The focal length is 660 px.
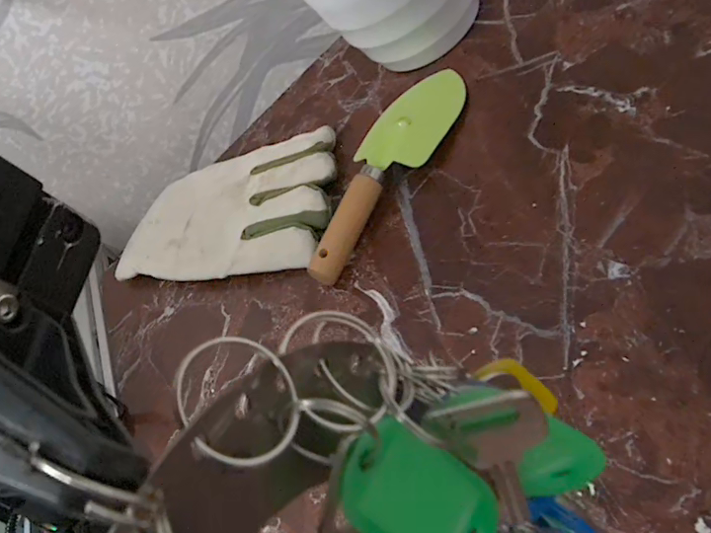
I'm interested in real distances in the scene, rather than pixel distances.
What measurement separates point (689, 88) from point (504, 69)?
4.87 inches

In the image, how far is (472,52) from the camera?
55.6 cm

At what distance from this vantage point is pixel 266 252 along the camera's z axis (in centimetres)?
54.5

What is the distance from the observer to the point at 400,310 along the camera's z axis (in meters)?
0.467

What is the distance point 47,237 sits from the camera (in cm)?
16.5

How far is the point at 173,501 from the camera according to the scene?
0.108 metres

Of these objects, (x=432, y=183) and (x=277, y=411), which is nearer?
(x=277, y=411)

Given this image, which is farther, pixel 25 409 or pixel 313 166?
pixel 313 166

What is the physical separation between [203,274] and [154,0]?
11.11 inches

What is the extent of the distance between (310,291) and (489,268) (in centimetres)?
13.4

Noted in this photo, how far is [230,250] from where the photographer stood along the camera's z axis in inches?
22.55

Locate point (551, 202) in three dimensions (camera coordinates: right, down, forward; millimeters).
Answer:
(110, -38, 450)

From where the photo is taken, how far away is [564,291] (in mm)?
418

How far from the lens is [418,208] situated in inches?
19.80

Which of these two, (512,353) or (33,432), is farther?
(512,353)

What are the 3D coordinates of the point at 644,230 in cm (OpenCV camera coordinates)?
(14.5, -2.0, 41.2)

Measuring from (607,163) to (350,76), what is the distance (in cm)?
26.0
